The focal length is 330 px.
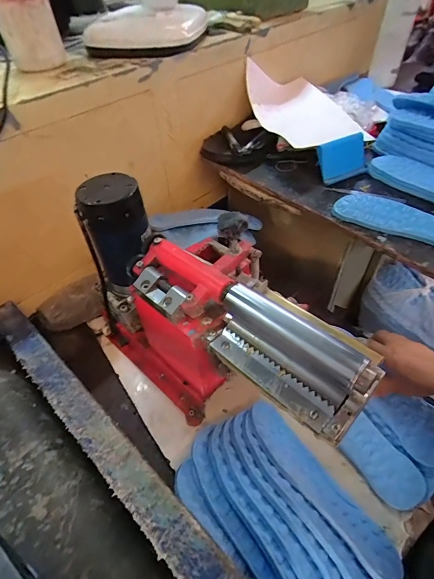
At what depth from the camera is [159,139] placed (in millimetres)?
656

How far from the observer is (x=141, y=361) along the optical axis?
58.7 cm

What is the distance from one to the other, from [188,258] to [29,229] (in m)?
0.32

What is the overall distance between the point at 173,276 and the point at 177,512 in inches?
10.44

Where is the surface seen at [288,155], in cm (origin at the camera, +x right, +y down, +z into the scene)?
(14.8, -27.8, 68.7)

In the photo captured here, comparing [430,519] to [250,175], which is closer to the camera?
[430,519]

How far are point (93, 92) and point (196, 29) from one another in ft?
1.11

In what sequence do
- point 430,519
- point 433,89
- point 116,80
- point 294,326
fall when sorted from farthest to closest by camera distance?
point 433,89 → point 116,80 → point 430,519 → point 294,326

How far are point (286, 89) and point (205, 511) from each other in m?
0.90

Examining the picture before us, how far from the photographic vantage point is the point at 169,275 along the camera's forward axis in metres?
0.43

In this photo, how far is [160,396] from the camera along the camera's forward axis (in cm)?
55.8

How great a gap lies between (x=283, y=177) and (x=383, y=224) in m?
0.22

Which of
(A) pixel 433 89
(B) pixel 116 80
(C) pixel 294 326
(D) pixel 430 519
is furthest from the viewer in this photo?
(A) pixel 433 89

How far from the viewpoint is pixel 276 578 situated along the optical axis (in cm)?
37.1

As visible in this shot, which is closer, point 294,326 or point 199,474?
point 294,326

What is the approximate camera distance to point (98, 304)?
62.4 cm

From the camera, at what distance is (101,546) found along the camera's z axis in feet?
1.14

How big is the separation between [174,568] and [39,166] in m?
0.56

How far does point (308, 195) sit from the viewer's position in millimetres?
625

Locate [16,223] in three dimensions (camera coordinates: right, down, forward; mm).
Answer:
(-326, -108, 542)

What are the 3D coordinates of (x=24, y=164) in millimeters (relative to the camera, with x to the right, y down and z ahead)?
(-293, -190, 507)

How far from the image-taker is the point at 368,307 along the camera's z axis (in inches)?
38.60

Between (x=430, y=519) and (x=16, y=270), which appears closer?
(x=430, y=519)
